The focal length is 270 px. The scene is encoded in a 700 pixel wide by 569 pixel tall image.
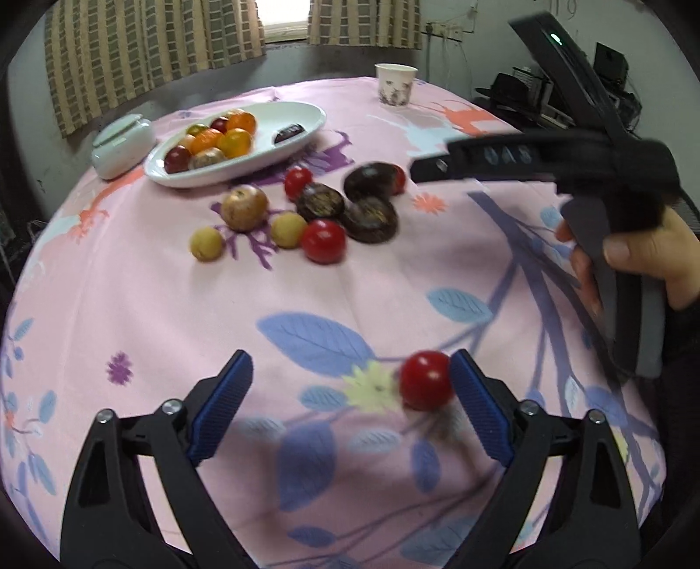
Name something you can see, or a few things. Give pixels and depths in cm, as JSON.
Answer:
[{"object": "red cherry tomato", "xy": [425, 380], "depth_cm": 11.6}]

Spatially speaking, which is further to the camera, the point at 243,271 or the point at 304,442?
the point at 243,271

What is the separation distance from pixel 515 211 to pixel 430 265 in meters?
0.14

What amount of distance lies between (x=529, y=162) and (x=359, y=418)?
0.15 metres

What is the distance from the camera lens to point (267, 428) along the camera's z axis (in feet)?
0.39

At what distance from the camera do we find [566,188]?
120mm

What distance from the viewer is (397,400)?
0.13m

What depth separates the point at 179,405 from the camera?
0.07 m

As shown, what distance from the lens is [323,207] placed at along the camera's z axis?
20.3cm

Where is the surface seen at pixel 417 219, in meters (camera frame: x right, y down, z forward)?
(0.058, -0.050, 0.223)

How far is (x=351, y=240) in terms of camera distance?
0.21 m

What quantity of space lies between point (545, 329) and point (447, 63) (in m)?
1.38

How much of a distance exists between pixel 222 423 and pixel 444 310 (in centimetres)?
14.2

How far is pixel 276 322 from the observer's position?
16.2cm

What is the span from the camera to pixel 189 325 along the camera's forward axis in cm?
15.7

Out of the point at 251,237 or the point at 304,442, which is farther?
the point at 251,237

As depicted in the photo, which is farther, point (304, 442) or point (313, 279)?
point (313, 279)

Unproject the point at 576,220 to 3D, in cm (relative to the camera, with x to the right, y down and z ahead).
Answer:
(13.3, -3.4, 11.3)
